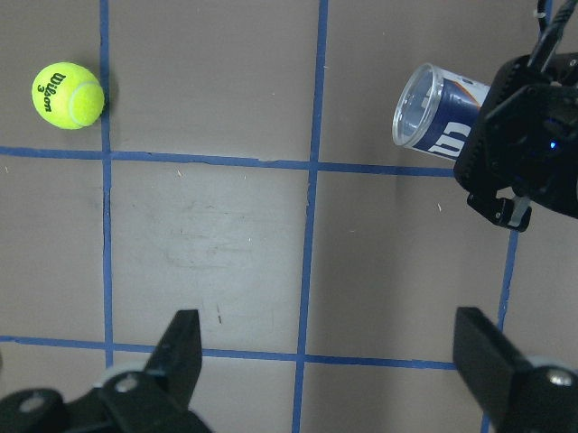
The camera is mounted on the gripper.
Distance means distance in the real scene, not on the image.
distance from the point at <275, 74> to the point at <415, 385> is roughly 16 inches
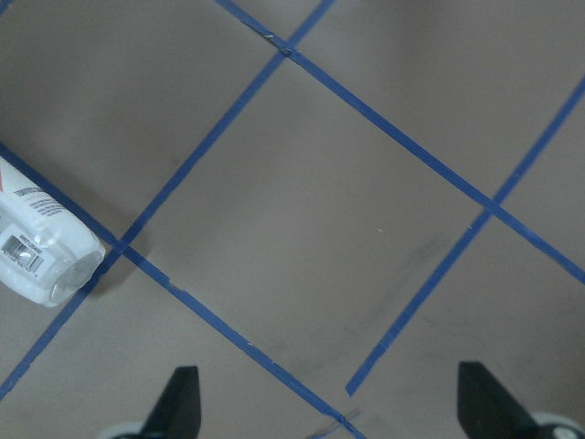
distance from the point at <414, 316> to the point at <153, 281> is roughly 10 inches
